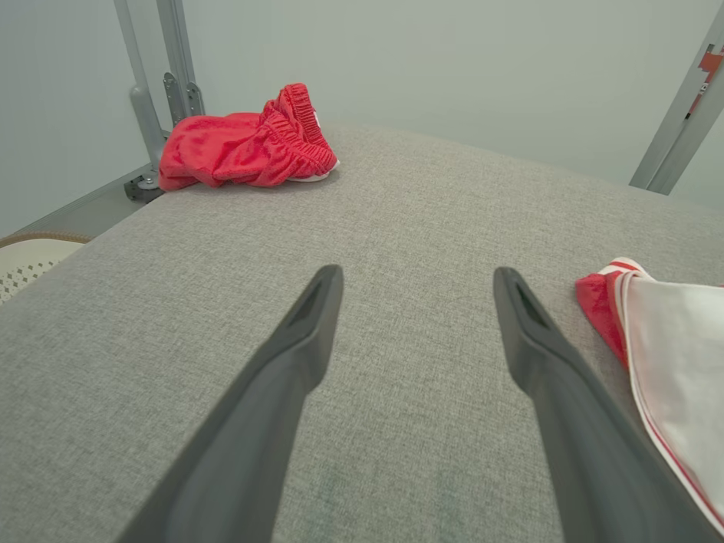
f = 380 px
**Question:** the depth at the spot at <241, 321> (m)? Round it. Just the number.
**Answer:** 0.22

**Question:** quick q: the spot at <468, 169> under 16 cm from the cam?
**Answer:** no

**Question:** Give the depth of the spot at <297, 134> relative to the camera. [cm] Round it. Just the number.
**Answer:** 33

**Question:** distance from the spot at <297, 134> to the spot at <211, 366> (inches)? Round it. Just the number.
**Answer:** 8

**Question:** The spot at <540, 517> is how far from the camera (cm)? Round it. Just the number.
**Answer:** 15

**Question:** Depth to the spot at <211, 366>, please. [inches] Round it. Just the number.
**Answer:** 8

